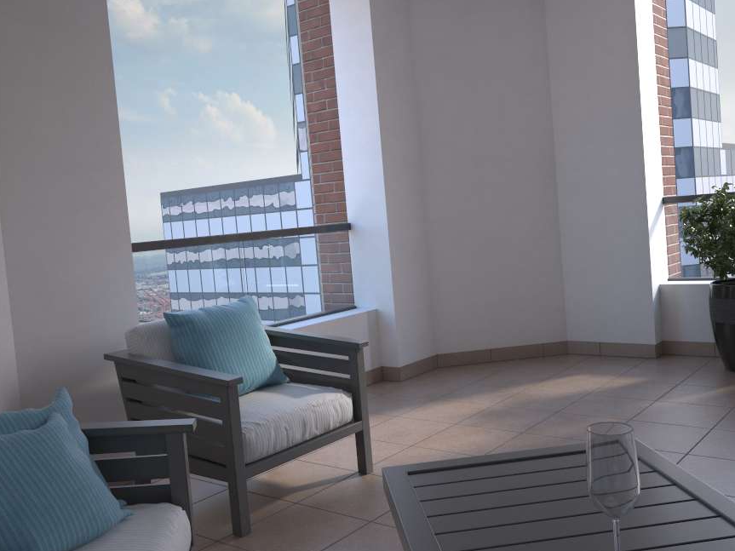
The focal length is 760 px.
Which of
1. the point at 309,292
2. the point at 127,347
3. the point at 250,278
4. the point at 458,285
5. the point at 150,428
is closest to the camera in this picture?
the point at 150,428

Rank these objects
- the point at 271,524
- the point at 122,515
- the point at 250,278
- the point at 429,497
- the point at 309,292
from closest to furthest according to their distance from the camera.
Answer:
the point at 429,497 → the point at 122,515 → the point at 271,524 → the point at 250,278 → the point at 309,292

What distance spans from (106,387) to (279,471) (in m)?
0.87

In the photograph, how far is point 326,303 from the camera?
510 cm

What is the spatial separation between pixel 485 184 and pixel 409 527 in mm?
4049

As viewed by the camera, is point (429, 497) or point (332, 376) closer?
point (429, 497)

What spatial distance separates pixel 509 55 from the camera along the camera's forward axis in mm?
5374

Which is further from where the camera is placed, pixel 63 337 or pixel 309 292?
pixel 309 292

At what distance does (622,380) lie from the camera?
4.66 m

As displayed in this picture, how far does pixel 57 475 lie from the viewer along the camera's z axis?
186cm

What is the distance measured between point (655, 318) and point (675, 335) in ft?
0.69

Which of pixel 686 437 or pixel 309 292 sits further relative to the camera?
pixel 309 292

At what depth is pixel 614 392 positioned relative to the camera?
14.4 ft

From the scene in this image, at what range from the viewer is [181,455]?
2186mm

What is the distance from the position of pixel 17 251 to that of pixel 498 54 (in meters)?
3.57

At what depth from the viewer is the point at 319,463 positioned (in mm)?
3590

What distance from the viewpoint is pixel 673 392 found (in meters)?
4.28

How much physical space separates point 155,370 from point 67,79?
1360mm

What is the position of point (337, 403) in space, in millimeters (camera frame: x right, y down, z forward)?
(-127, 548, 3261)

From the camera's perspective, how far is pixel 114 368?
3497 millimetres

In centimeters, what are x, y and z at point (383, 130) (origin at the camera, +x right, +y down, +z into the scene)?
(11, -97, 504)

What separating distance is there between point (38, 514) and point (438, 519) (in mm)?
914

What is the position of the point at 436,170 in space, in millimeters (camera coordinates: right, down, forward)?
(495, -751, 5386)
